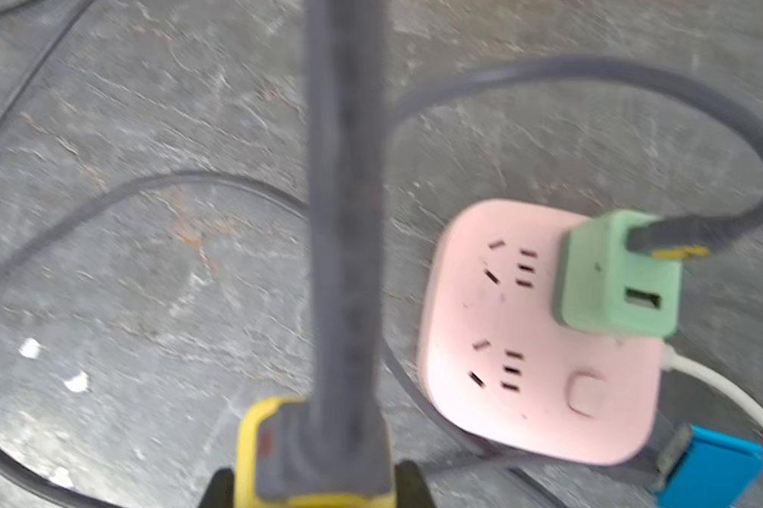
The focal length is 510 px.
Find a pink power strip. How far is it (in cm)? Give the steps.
Position in the image: (546, 388)
Edge pixels: (424, 307), (663, 354)
Apparent span = sqrt((663 - 424)**2 + (354 - 307)**2) = 244 px
True span ~ 10.0 cm
Depth = focal length * true span / apparent span = 510 * 10.0 / 244 = 20.9 cm
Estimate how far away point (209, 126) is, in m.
0.275
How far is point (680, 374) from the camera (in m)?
0.242
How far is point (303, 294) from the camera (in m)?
0.255
